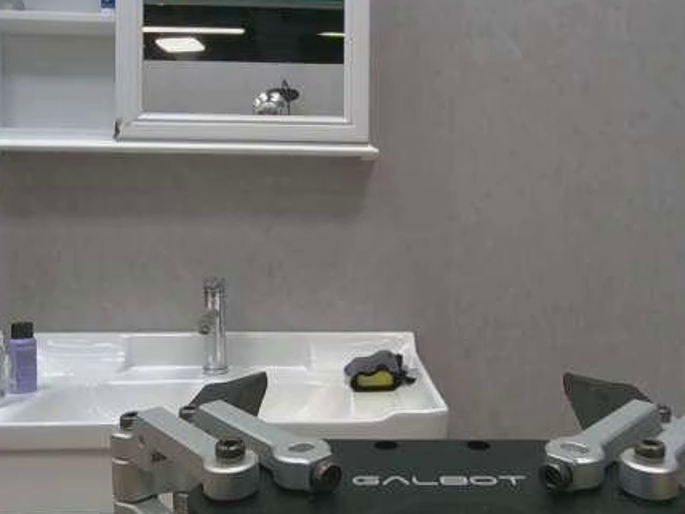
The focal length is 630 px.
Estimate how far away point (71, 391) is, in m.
1.14
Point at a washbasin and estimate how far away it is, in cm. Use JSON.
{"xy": [96, 377], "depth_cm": 121.4}
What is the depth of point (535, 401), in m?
1.39
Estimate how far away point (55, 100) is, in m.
1.27
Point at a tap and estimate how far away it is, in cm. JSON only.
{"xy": [213, 317], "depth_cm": 122.4}
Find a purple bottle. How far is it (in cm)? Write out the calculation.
Position in the image: (21, 332)
Edges: (22, 322), (22, 393)
Size in the image = 393 − 322 = 71 px
True size ≈ 12.2 cm
Distance = focal length × true size ÷ size in the image = 630 × 12.2 ÷ 71 = 108.3 cm
